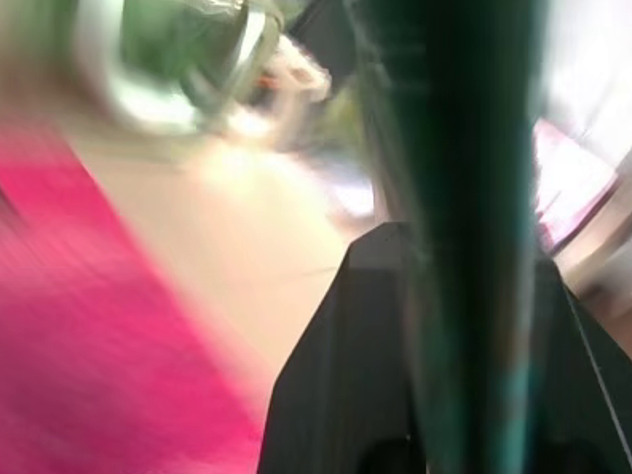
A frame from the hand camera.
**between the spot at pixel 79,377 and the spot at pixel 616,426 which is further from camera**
The spot at pixel 79,377

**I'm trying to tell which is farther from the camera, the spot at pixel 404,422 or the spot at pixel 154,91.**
The spot at pixel 154,91

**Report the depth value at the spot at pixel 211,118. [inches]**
21.8 inches

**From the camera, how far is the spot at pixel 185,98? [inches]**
20.0 inches

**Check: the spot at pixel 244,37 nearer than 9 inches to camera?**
No

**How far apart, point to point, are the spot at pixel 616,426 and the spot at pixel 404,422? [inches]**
0.8 inches

